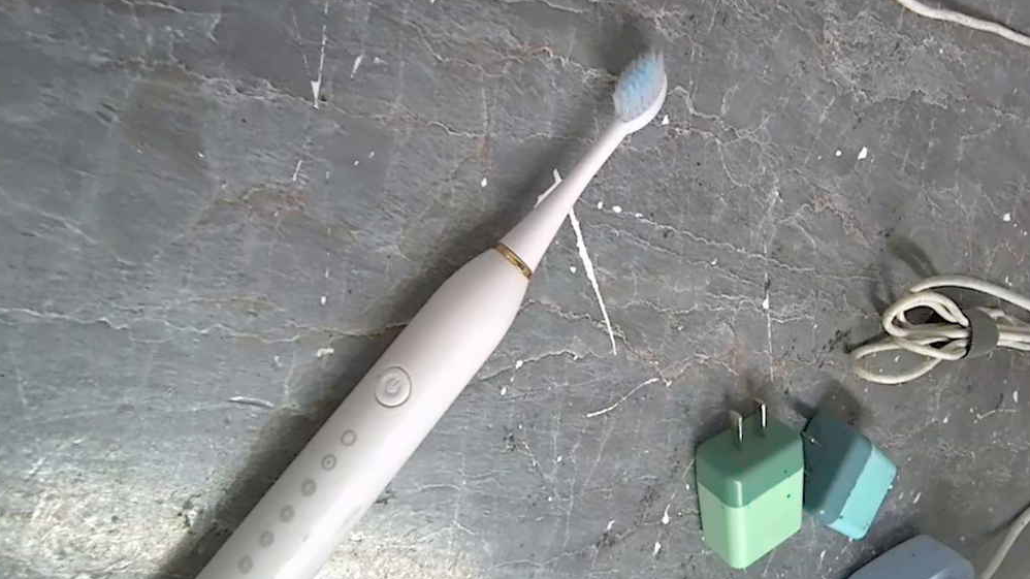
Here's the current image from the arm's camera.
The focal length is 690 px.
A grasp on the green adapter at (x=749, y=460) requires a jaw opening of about 0.044 meters.
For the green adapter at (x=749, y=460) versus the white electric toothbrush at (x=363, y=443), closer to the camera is the white electric toothbrush.
